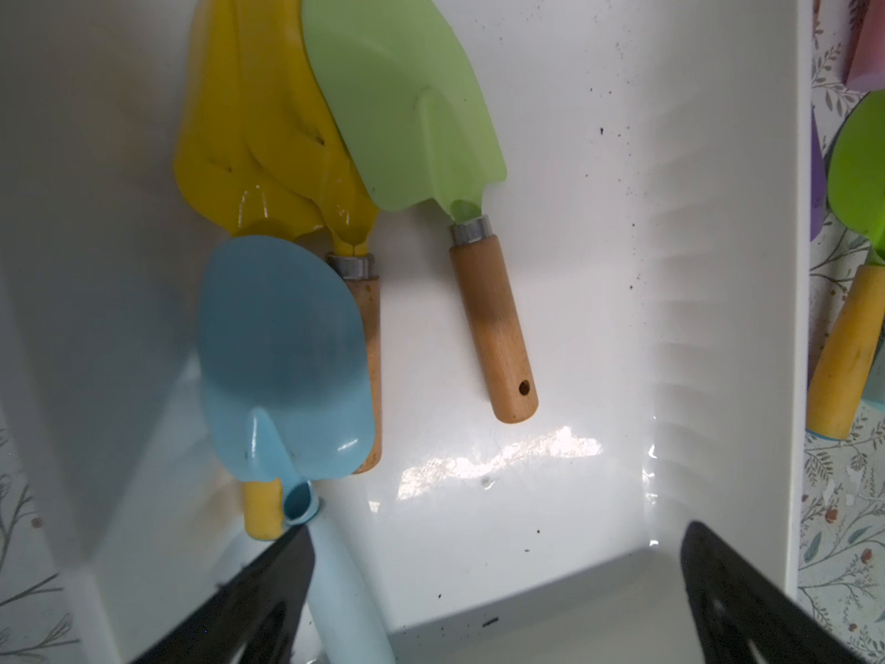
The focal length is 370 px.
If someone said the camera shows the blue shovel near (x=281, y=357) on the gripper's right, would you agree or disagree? Disagree.
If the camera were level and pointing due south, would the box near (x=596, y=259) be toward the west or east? West.
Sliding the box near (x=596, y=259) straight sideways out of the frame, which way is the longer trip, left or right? Left.
